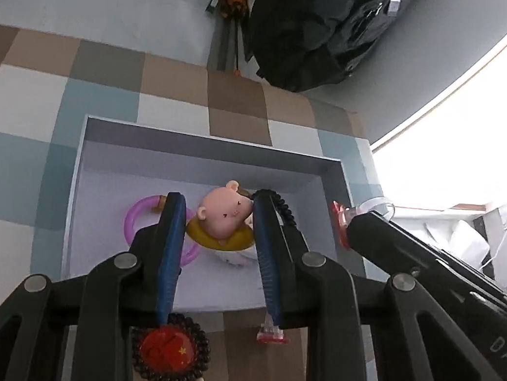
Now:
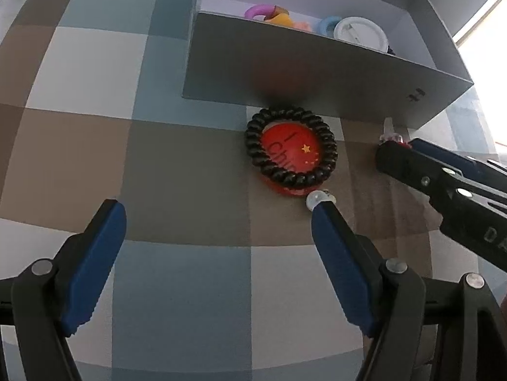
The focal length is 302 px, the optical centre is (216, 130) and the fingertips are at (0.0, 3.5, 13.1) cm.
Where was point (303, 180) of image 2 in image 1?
out of view
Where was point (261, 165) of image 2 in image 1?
[140, 372]
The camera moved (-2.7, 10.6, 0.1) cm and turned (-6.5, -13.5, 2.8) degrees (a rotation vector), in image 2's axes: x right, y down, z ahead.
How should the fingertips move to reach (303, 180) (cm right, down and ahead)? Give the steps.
Match in image 1: out of view, so can't triangulate
Estimated depth ≈ 14.3 cm
Right of the camera ≈ 4.3 cm
Down from the camera ≈ 2.5 cm
From the fingertips = (right, down, depth) − fingertips = (4.3, 2.5, 14.3) − (0.0, 3.5, 13.1) = (4.3, -1.0, 1.2) cm
Would the fingertips close on that exact spot? maybe
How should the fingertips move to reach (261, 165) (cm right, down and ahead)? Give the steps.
Match in image 1: (140, 372)
Lens distortion: too large to triangulate
Estimated depth ≈ 14.8 cm
Right of the camera = (x − centre x) × depth / focal length = (261 − 216) × 14.8 / 302 = 2.2 cm
Down from the camera = (y − centre y) × depth / focal length = (165 − 130) × 14.8 / 302 = 1.7 cm
From the fingertips = (right, down, depth) − fingertips = (2.2, 1.7, 14.8) − (0.0, 3.5, 13.1) = (2.2, -1.8, 1.7) cm
Would the fingertips close on that exact spot? no
